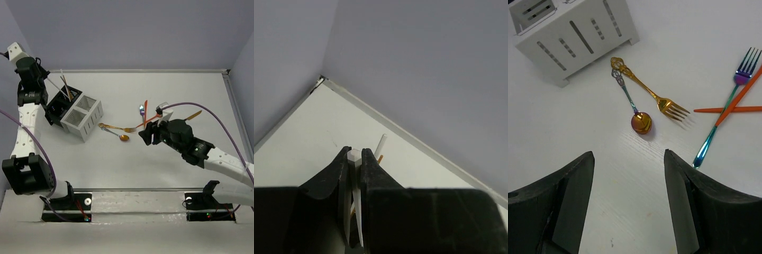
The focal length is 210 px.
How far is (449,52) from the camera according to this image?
0.409m

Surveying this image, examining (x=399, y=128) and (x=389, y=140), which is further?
(x=399, y=128)

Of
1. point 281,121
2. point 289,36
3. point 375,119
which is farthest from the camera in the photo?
point 375,119

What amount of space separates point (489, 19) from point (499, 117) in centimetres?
21.6

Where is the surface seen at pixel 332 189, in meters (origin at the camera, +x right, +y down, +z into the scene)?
(-0.018, 0.023, 0.076)

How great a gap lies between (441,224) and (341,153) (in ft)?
0.348

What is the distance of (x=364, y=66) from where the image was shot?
518mm

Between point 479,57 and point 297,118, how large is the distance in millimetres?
408

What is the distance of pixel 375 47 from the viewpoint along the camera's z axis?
1.525ft

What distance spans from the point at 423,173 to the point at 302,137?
331mm

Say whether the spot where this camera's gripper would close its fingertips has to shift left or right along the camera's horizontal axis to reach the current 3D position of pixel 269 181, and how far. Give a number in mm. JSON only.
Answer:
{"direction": "left", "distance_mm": 210}

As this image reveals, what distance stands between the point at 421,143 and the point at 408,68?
24.3cm

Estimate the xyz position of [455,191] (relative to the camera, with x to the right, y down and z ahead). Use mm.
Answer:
(12, 11, 35)

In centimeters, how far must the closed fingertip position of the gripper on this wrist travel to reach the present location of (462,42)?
33.7

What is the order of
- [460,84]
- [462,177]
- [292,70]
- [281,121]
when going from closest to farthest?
1. [292,70]
2. [460,84]
3. [281,121]
4. [462,177]

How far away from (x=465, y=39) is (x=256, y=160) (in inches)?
18.35

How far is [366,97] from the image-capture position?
1.954 feet

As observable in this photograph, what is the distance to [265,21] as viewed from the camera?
0.258 m

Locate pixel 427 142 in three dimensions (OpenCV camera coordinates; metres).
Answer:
(0.137, 0.045, 0.629)

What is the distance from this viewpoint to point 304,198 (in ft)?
0.130

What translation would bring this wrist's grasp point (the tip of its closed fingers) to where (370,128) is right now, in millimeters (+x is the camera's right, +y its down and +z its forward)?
(-14, -15, 417)

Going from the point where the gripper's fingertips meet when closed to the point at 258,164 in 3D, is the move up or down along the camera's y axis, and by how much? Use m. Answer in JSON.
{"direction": "down", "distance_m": 0.058}

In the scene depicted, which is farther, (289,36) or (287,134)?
(287,134)

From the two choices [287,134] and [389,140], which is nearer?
[287,134]

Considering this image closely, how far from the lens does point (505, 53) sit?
37.2 cm

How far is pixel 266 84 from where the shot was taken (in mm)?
354

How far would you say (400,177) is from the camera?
535 mm
